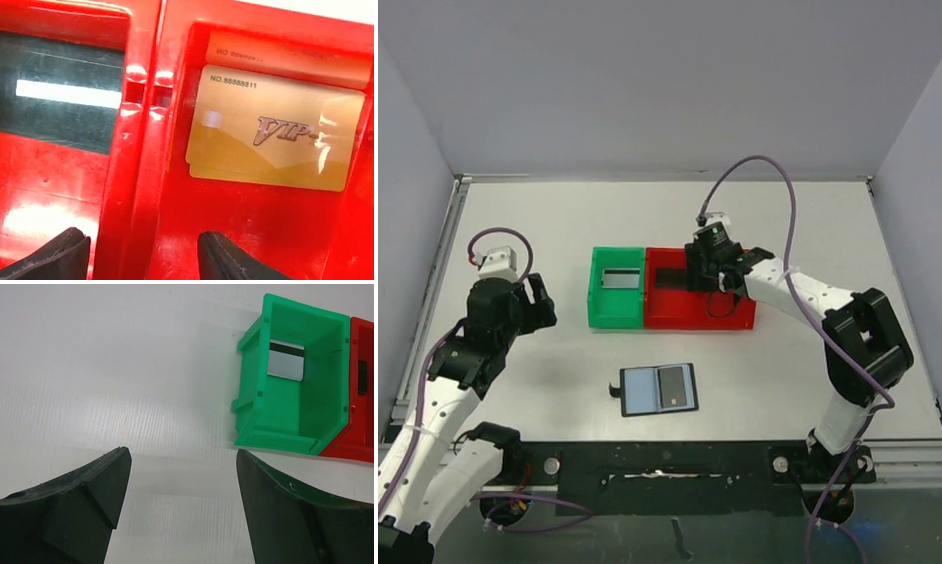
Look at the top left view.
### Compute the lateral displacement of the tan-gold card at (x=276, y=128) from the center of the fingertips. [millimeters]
right 71 mm

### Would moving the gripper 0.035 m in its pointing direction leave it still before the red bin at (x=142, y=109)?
no

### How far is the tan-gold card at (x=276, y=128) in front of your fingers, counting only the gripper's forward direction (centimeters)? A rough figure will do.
approximately 7 cm

